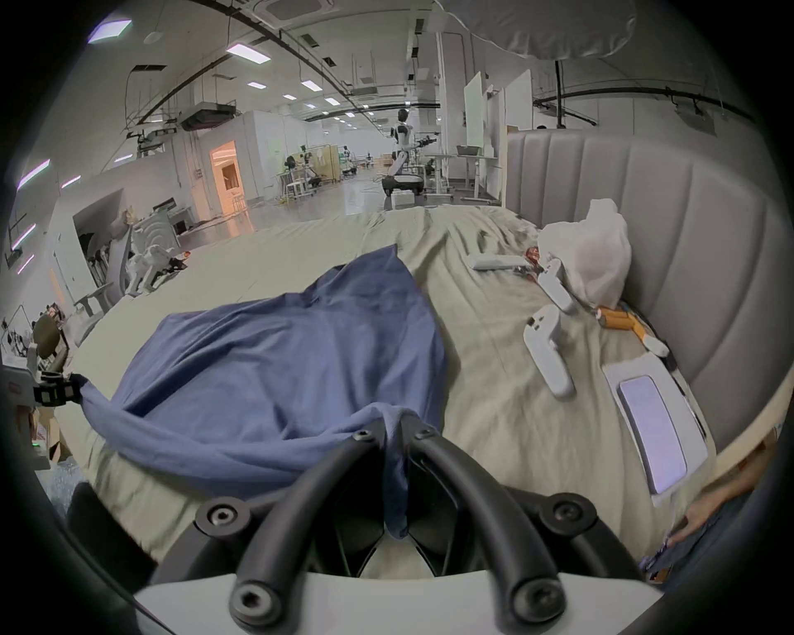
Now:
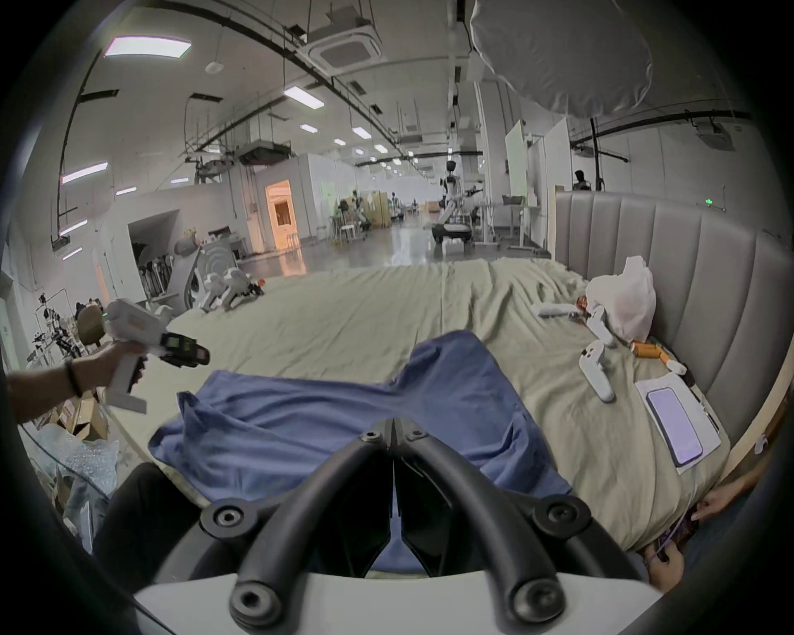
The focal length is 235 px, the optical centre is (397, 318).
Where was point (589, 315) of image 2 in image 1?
[542, 270]
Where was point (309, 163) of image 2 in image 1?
[255, 120]
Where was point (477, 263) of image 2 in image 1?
[412, 211]
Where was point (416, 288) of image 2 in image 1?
[334, 242]
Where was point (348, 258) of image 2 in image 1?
[297, 215]
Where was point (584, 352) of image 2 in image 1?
[531, 322]
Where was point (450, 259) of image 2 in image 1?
[400, 211]
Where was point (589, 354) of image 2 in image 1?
[538, 325]
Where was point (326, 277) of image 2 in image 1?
[248, 239]
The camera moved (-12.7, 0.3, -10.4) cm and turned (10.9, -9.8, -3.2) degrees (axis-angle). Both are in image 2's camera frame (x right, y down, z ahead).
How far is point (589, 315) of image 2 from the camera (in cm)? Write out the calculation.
Match in image 1: (542, 270)
Lens distortion: too large to triangulate
Depth by eye ≈ 49.2 cm
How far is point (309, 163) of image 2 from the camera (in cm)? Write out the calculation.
Match in image 1: (255, 120)
Lens distortion: too large to triangulate
Depth by eye ≈ 564.0 cm
